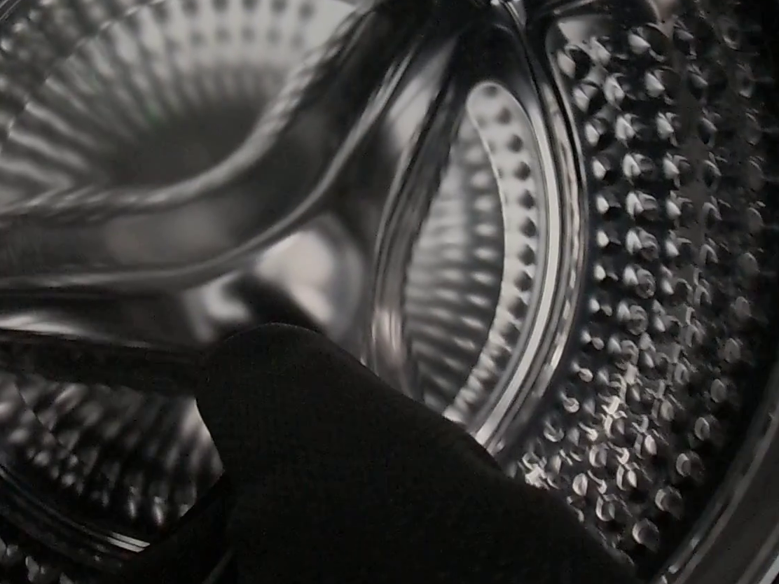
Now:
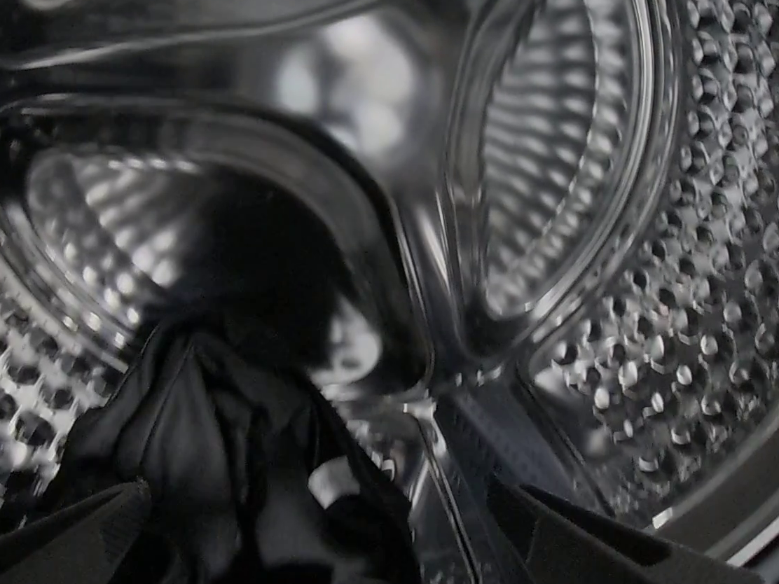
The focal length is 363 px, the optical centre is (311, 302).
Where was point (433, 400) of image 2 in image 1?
hidden
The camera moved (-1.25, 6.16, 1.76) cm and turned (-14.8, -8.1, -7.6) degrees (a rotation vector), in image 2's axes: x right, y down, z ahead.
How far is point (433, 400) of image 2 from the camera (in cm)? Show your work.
In image 1: hidden, so can't triangulate
Depth ≈ 29.3 cm
